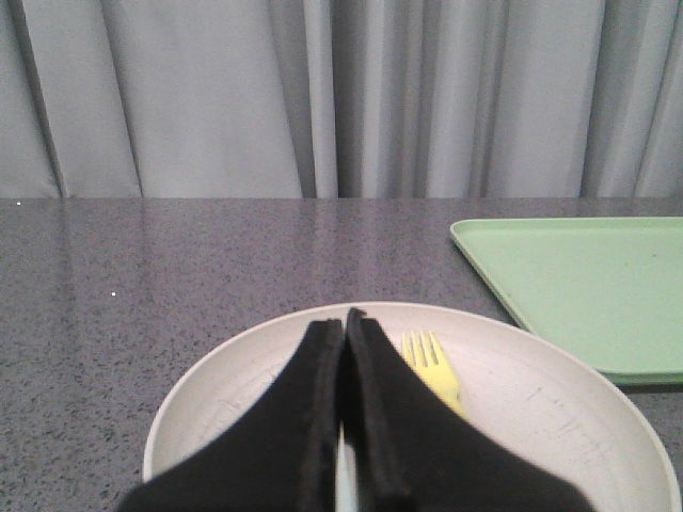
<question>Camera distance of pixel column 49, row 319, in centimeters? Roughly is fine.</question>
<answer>35 cm</answer>
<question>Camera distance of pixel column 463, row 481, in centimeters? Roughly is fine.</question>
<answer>6 cm</answer>
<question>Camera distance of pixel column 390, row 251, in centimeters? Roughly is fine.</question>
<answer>48 cm</answer>
